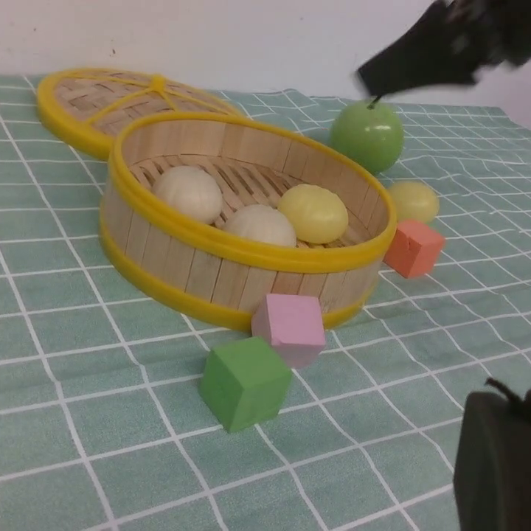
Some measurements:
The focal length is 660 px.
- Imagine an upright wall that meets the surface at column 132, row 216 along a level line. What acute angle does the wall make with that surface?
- 0°
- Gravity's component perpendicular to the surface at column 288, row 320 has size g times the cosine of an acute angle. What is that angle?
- 18°
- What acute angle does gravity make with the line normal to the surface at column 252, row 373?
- 2°
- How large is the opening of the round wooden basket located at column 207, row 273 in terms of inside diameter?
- 8 in
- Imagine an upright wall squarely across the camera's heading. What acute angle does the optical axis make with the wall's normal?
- 30°
